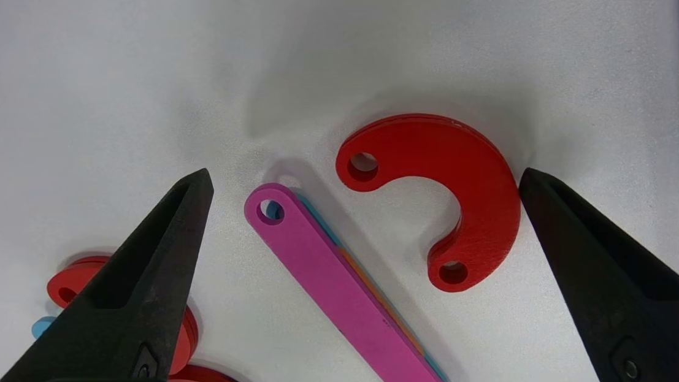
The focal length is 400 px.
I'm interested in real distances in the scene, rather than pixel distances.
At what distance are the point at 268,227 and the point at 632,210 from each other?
120 mm

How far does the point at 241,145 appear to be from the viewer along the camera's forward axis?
13.9 cm

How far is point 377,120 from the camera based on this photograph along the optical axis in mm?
127

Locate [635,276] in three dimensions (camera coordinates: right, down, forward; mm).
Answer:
(61, 18, 81)

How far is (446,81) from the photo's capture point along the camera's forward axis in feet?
0.391

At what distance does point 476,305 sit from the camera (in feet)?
0.499

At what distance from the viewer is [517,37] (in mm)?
111

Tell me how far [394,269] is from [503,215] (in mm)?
45

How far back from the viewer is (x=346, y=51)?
0.120 meters

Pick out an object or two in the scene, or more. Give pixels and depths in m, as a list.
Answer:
- loose red curve (475,174): 0.125 m

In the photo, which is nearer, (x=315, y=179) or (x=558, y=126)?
(x=558, y=126)

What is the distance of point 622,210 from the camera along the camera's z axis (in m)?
0.127

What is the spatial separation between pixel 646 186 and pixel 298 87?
11.4 cm

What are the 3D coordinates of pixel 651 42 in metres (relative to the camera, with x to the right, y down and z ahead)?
(0.084, -0.040, 0.106)

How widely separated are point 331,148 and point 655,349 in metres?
0.098

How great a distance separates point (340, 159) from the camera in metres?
0.130

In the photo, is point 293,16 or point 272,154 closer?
point 293,16
